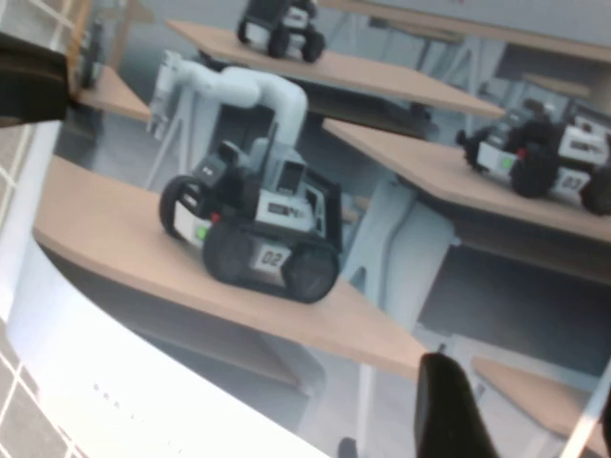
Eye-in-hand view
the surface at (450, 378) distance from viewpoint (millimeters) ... 102
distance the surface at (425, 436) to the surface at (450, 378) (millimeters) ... 20
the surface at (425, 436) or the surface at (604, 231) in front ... surface at (425, 436)
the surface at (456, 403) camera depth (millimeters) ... 93
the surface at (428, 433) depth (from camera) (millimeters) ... 85
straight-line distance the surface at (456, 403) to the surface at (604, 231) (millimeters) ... 58
